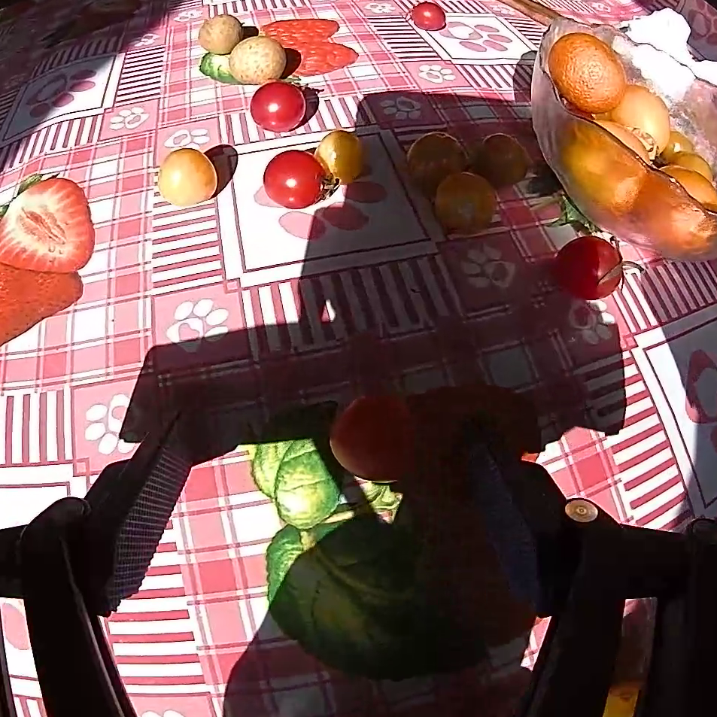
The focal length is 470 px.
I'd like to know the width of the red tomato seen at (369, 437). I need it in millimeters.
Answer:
The real-world width of the red tomato seen at (369, 437) is close to 20 millimeters.
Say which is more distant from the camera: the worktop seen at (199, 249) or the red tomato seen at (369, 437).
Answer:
Between the worktop seen at (199, 249) and the red tomato seen at (369, 437), the one lying at greater depth is the worktop.
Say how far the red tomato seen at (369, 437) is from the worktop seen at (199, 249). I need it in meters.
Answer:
Measured point to point, the red tomato seen at (369, 437) and the worktop seen at (199, 249) are 0.090 meters apart.
